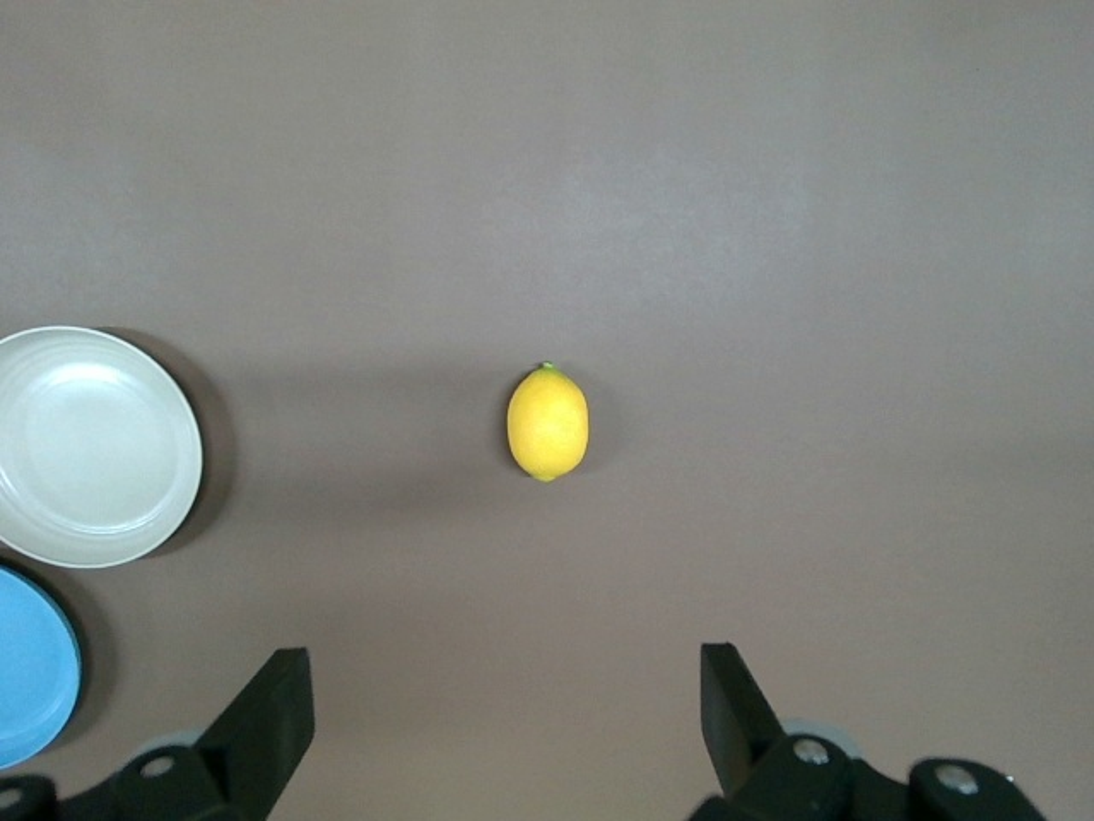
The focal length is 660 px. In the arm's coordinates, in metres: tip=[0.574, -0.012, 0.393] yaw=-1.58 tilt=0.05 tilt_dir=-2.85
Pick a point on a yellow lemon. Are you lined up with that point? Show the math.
Yellow lemon: pixel (547, 425)
Going straight down, the gripper lands at: (525, 419)
Gap right in the image: about 0.017 m
Gap up in the image: about -0.004 m
Image right, in the arm's axes = (cos(yaw), sin(yaw)) = (cos(-1.58), sin(-1.58)) = (-0.009, -1.000)
Image up, in the arm's axes = (-sin(yaw), cos(yaw)) = (1.000, -0.009)
Move = gap right * image right + gap up * image up = 0.017 * (-0.009, -1.000) + (-0.004) * (1.000, -0.009) = (-0.004, -0.017) m
New position = tip + move = (0.574, -0.012) + (-0.004, -0.017) = (0.570, -0.029) m
Length of the move = sqrt((-0.004)^2 + (-0.017)^2) = 0.017 m
Lined up (within 0.02 m)? 0.017 < 0.02, so yes
